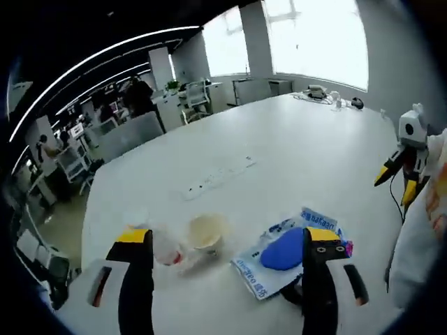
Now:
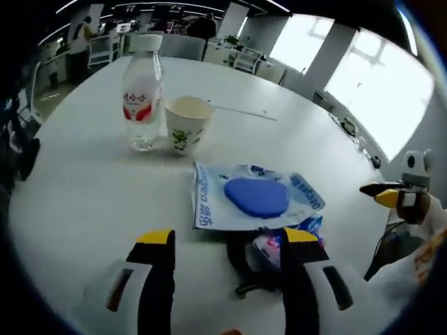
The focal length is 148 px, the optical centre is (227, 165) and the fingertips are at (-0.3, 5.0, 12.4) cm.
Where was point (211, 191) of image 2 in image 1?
[255, 271]
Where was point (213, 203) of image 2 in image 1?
[260, 278]
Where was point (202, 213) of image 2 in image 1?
[257, 290]
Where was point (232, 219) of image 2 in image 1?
[278, 280]
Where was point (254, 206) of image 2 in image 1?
[286, 260]
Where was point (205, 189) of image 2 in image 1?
[250, 274]
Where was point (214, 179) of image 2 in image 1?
[250, 261]
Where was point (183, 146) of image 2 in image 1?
[215, 253]
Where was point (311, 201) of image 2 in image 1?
[325, 226]
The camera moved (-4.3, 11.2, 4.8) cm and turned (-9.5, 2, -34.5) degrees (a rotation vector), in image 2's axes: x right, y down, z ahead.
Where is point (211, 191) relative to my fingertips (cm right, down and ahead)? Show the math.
Match in image 1: (255, 271)
Lens distortion: too large to triangulate
Depth by eye ≈ 19.2 cm
Right of the camera = (x − centre x) × depth ÷ focal length = (211 − 227) × 19.2 ÷ 148 = -2.1 cm
Down from the camera = (y − centre y) × depth ÷ focal length = (191 − 165) × 19.2 ÷ 148 = 3.4 cm
From the fingertips = (right, down, depth) − fingertips = (-2.1, 3.4, 19.2) − (-0.3, 5.0, 12.4) = (-1.8, -1.6, 6.8) cm
Would the fingertips close on that exact spot? no
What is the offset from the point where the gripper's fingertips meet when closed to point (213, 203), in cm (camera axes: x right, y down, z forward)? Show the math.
Match in image 1: (260, 278)
Lens distortion: too large to triangulate
Depth by eye ≈ 17.9 cm
Right of the camera = (x − centre x) × depth ÷ focal length = (213 − 227) × 17.9 ÷ 148 = -1.7 cm
Down from the camera = (y − centre y) × depth ÷ focal length = (203 − 165) × 17.9 ÷ 148 = 4.6 cm
From the fingertips = (right, down, depth) − fingertips = (-1.7, 4.6, 17.9) − (-0.3, 5.0, 12.4) = (-1.4, -0.4, 5.5) cm
Would the fingertips close on that exact spot? no
